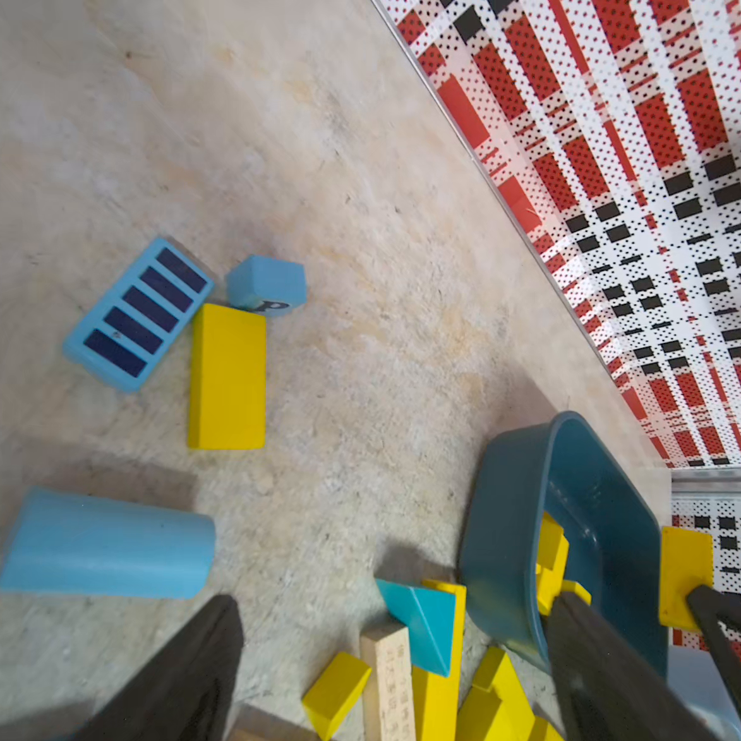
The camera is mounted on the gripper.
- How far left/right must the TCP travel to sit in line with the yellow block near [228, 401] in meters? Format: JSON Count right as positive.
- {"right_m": -0.073}
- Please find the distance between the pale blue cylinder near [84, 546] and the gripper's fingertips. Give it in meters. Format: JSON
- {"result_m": 0.106}
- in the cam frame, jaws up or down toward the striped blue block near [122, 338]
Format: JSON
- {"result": "up"}
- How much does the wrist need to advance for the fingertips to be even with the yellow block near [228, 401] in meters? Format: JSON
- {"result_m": 0.103}
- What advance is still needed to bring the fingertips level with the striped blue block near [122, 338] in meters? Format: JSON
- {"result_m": 0.091}
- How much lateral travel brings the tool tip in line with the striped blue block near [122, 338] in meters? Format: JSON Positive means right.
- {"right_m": -0.105}
